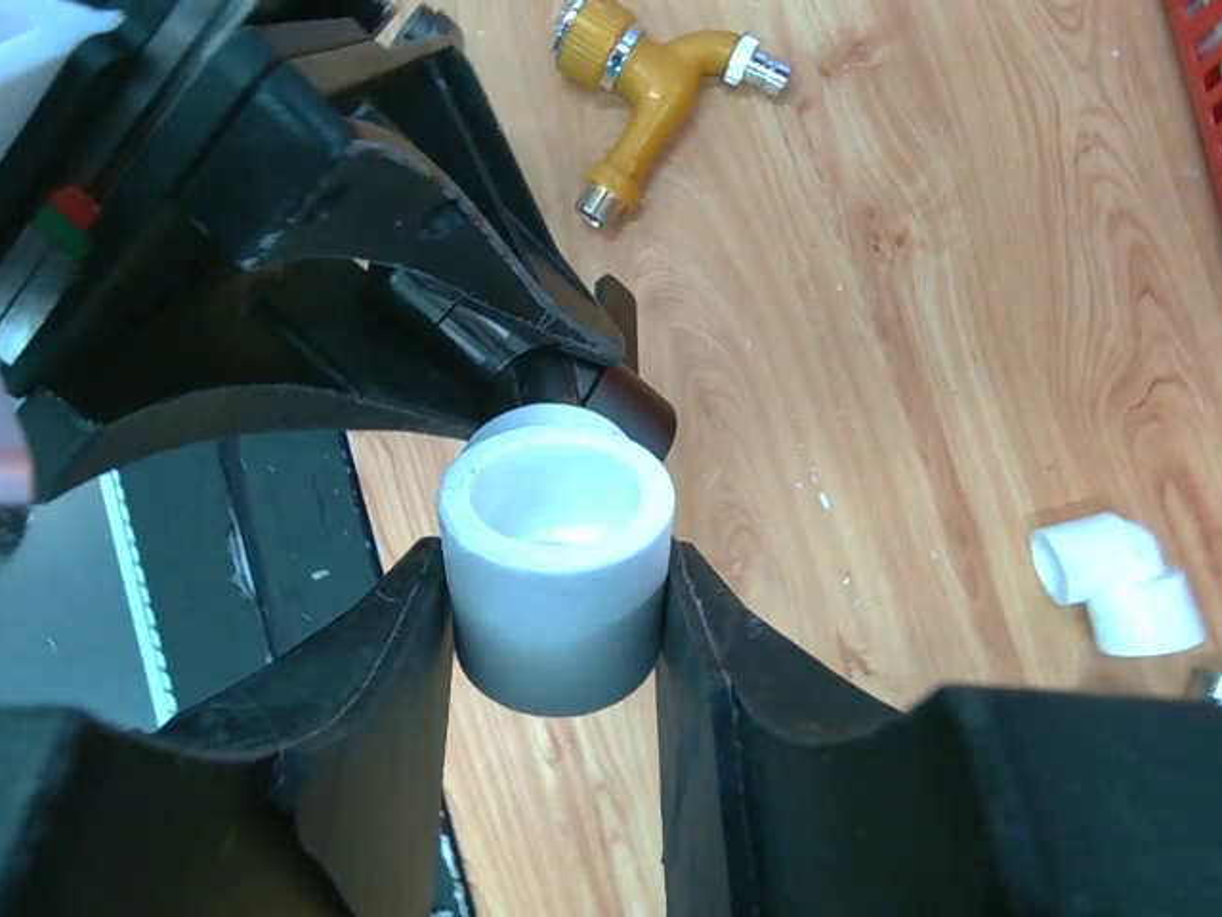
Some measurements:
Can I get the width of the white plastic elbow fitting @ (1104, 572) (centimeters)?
3.7 centimeters.
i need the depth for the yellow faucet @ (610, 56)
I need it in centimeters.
36.6 centimeters.
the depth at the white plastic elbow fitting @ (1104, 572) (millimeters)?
332 millimeters.
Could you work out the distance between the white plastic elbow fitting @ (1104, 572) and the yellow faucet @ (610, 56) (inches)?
12.0 inches.
